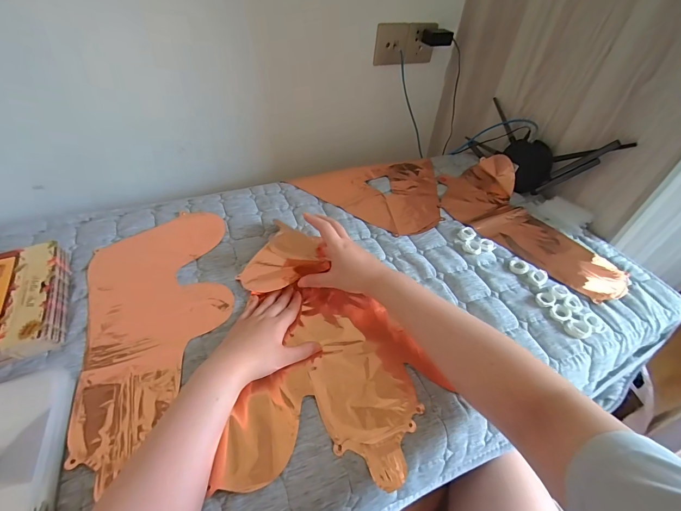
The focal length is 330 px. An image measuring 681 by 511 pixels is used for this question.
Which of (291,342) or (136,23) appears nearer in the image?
(291,342)

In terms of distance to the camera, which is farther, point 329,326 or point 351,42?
point 351,42

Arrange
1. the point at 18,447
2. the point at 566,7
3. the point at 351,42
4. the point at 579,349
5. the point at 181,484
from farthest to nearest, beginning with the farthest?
the point at 351,42 > the point at 566,7 > the point at 579,349 > the point at 18,447 > the point at 181,484

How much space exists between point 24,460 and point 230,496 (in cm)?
21.9

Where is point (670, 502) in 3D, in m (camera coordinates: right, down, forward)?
(0.218, 0.163, 0.216)

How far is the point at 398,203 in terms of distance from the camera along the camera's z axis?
70.8 centimetres

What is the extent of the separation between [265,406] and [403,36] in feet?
2.844

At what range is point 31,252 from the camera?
0.521m

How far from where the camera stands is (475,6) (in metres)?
0.771

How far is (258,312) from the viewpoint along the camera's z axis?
47.5 cm

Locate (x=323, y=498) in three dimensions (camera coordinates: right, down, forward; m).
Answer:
(-0.018, 0.261, 0.350)

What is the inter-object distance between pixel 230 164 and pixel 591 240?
2.947 ft

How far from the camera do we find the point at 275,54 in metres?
0.857

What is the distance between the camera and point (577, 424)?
0.970 ft

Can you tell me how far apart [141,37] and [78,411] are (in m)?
0.741

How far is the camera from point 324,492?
351mm

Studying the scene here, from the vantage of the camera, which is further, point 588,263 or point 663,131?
point 588,263

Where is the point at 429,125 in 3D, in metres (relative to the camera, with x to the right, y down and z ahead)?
(0.280, -0.409, 1.028)

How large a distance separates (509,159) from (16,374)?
94.7 centimetres

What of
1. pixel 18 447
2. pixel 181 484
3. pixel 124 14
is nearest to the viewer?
pixel 181 484

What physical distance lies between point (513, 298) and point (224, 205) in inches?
22.21

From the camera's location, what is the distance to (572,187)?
2.222ft

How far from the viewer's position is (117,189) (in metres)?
0.824
